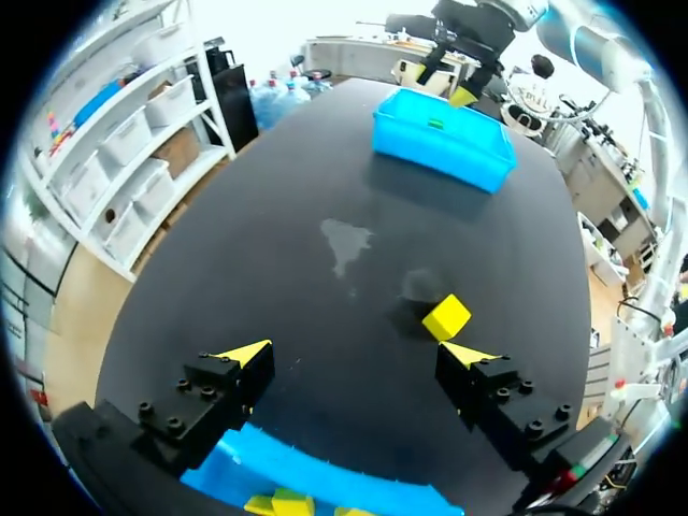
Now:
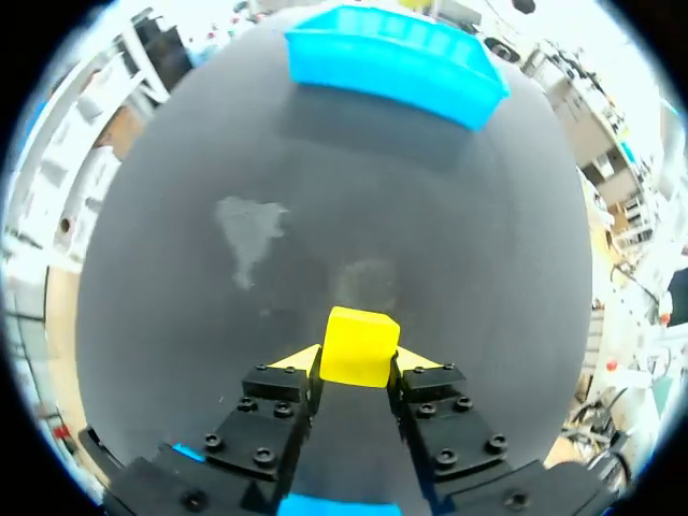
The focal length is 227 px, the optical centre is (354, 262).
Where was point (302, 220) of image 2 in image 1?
[383, 241]
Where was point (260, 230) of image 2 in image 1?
[354, 243]
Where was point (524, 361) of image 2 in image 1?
[531, 357]
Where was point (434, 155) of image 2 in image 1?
[465, 211]
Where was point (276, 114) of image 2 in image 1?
[361, 170]
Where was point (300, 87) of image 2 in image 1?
[377, 154]
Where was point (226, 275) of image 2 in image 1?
[326, 268]
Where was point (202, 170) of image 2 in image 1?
[306, 196]
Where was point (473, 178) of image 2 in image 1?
[490, 228]
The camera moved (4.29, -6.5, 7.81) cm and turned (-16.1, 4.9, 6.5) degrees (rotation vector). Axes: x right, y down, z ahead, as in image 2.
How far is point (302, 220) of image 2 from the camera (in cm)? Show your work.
Same point in image 1: (383, 241)
Lens distortion: small
Without the rotation = (383, 241) rotated by (16.1, -4.9, -6.5) degrees = (358, 171)
Shift in x = 358 - 302 = 56 px
Pixels from centre = 358 - 354 = 4 px
Depth = (focal length * move right - pixels from centre * move ahead) / shift = (227 * 4.29 - 4 * 7.81) / 56 = (973.83 - 31.24) / 56 = 942.59 / 56 = 16.8 cm
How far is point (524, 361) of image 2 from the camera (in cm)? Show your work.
Same point in image 1: (531, 357)
Lens distortion: too large to triangulate
Depth by eye ~ 15.7 cm
